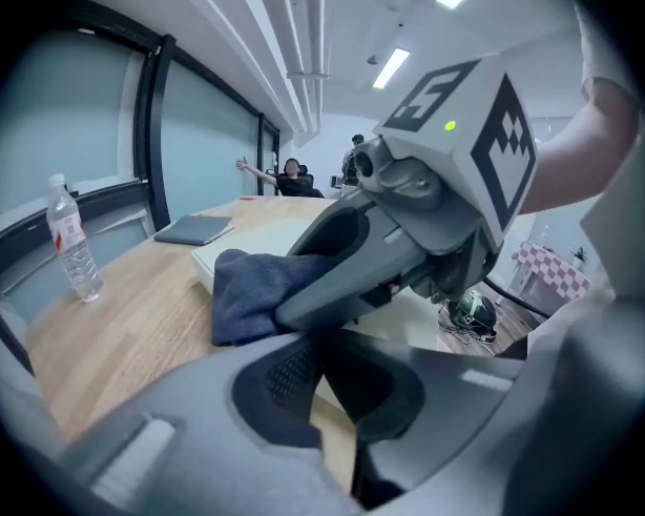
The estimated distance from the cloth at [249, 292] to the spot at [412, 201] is 13cm.
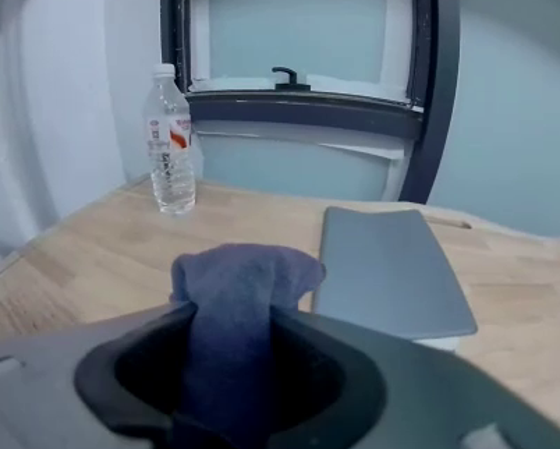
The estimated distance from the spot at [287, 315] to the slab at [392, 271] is 19cm.
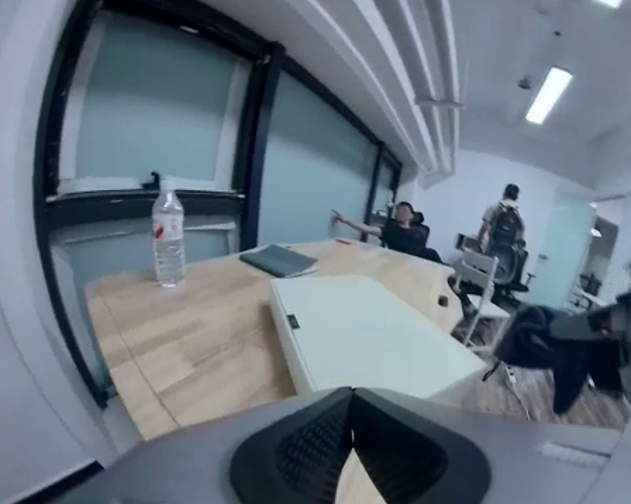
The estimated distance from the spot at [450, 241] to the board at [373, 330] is 386cm.
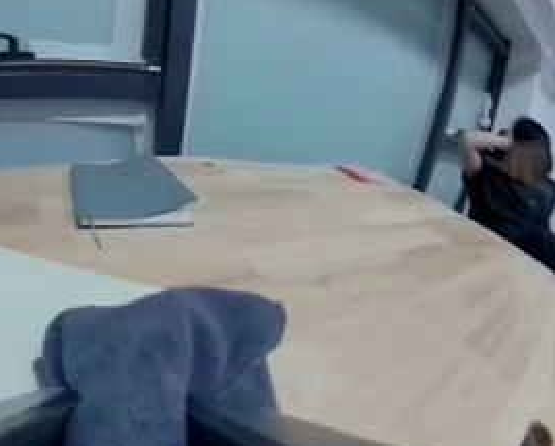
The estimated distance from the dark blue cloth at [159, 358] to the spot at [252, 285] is 22cm.
